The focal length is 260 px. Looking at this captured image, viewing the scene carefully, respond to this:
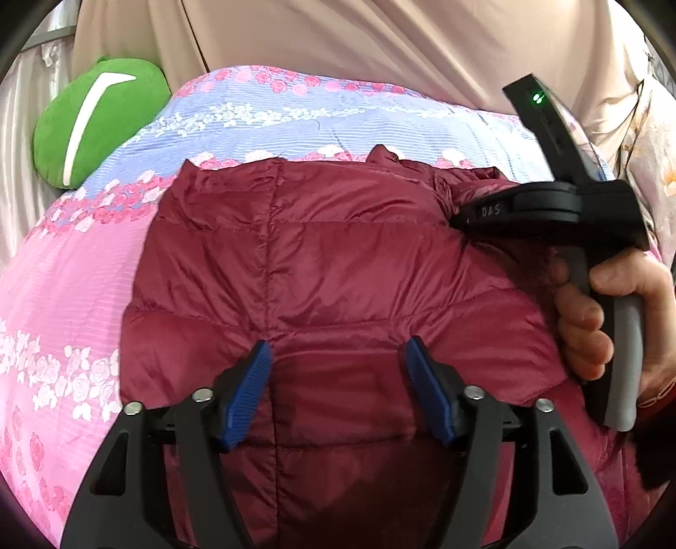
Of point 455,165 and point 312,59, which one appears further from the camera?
point 312,59

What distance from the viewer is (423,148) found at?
14.47 inches

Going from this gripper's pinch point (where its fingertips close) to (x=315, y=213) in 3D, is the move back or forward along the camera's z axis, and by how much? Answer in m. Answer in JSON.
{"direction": "forward", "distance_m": 0.032}

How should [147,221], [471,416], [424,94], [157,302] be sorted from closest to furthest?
[471,416], [157,302], [147,221], [424,94]

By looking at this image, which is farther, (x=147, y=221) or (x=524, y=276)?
(x=147, y=221)

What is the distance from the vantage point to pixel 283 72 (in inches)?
17.02

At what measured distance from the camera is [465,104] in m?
0.49

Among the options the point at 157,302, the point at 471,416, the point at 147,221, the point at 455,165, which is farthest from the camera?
the point at 455,165

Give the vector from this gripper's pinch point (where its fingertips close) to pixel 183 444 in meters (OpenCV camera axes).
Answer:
(-0.040, 0.009, -0.082)

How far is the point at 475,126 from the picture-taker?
16.29 inches

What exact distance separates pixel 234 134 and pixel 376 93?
31.8 cm

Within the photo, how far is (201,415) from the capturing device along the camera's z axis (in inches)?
2.42

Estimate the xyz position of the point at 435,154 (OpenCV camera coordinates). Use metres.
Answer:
(0.159, -0.196, 0.362)

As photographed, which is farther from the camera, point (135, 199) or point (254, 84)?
point (254, 84)

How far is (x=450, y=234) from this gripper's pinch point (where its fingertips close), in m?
0.10

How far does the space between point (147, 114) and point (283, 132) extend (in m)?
0.35

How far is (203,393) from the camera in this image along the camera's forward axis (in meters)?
0.07

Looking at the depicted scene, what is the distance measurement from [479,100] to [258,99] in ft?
1.74

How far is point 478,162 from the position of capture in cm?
35.9

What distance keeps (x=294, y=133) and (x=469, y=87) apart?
0.46m

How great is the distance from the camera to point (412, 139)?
37.5 cm

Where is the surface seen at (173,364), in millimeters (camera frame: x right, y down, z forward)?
(-81, 44, 106)

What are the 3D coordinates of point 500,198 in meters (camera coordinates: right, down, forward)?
(0.091, -0.043, 0.119)

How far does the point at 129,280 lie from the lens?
0.19m

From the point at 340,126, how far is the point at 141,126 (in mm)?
433

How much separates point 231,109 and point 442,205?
44.0cm

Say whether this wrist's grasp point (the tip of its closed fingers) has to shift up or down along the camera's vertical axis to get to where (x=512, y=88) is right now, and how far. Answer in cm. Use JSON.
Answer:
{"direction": "up", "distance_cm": 14.9}
